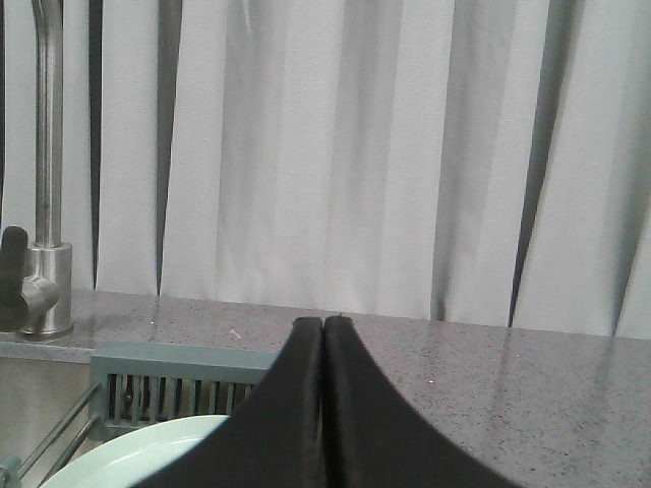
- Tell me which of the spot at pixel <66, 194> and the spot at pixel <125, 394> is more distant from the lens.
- the spot at pixel <66, 194>
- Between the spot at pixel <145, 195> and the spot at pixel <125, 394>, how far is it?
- approximately 248 mm
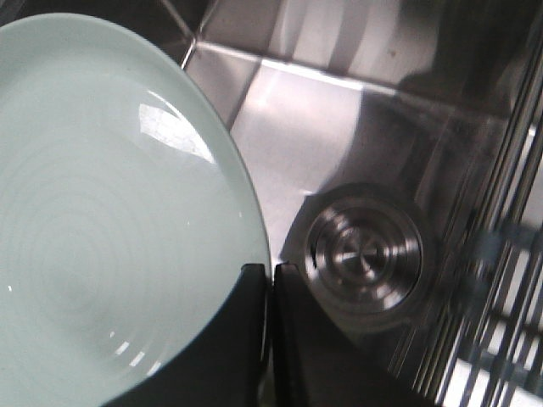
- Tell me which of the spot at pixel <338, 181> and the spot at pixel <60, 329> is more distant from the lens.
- the spot at pixel <338, 181>
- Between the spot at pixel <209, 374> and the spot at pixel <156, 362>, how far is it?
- approximately 98 mm
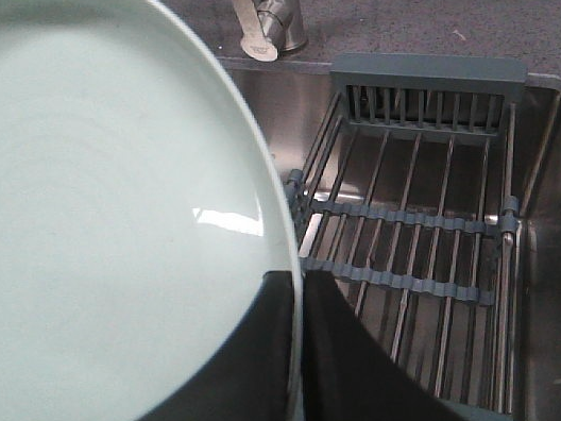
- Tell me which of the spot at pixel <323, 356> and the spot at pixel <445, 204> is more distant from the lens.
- the spot at pixel <445, 204>
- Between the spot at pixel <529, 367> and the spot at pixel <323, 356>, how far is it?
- approximately 328 mm
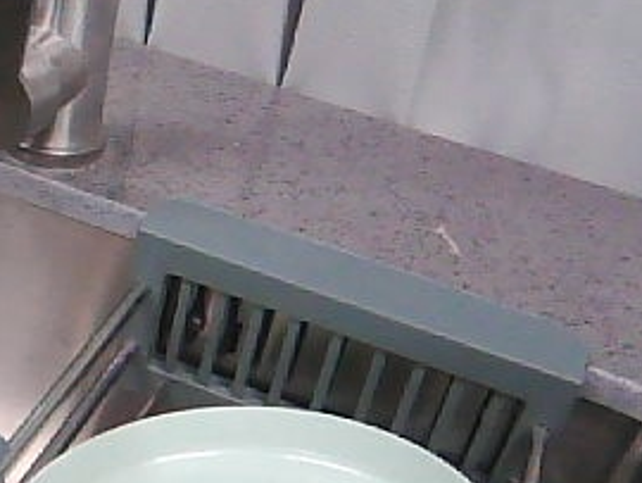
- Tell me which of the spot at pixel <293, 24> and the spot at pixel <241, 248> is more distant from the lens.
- the spot at pixel <293, 24>
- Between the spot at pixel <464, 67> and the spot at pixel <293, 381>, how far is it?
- approximately 202 mm
